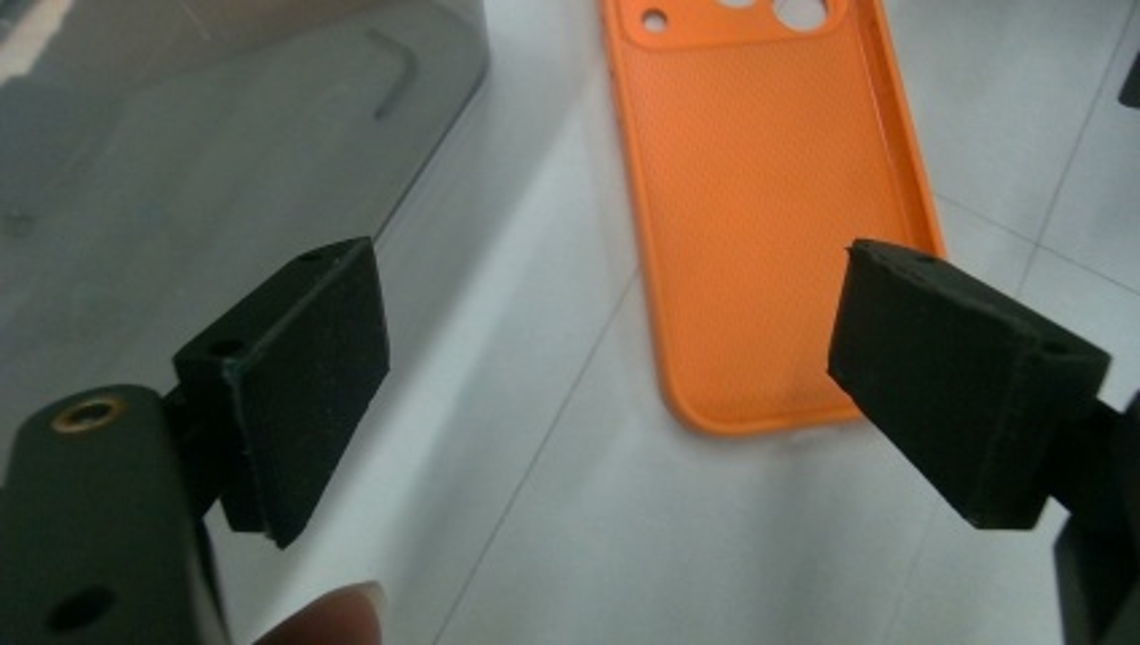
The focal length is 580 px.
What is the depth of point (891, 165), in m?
0.157
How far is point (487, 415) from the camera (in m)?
0.143
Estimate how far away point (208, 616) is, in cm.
4.6
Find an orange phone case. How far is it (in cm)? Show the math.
Location: (772, 162)
Edge pixels: (638, 223), (924, 178)
Size in pixels = sqrt((924 - 638)**2 + (223 - 178)**2) = 290 px
Actual size ~ 7.6 cm
Distance = focal length * actual size / size in pixels = 580 * 7.6 / 290 = 15.2 cm
